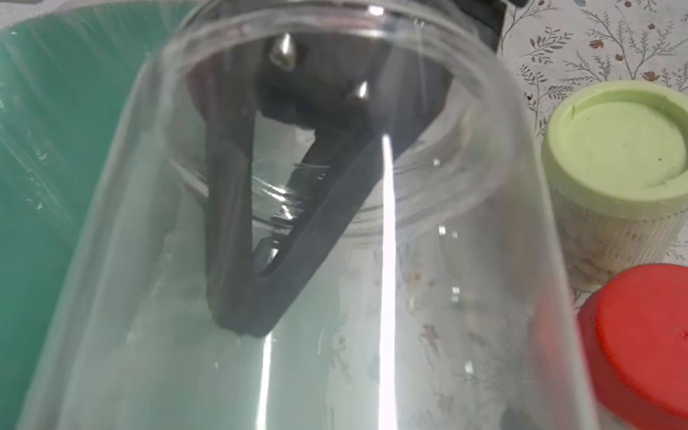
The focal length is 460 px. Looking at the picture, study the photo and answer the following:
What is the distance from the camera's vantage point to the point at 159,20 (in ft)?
0.768

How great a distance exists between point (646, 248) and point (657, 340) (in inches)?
3.46

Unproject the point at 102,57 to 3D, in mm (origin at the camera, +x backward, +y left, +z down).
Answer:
(-260, 148, -90)

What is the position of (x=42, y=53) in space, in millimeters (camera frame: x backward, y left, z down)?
(-258, 186, -93)

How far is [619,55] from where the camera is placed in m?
0.440

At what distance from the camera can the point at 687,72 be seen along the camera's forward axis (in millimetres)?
419

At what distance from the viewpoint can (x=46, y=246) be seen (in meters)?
0.277

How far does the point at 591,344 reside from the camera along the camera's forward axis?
0.785 feet

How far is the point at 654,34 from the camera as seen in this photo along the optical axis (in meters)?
0.443

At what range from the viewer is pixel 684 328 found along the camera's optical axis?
22.3 centimetres

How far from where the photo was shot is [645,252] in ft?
0.982

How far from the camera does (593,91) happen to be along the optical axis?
0.919 ft

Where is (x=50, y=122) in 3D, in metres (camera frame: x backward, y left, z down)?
(-0.284, 0.196, -0.058)
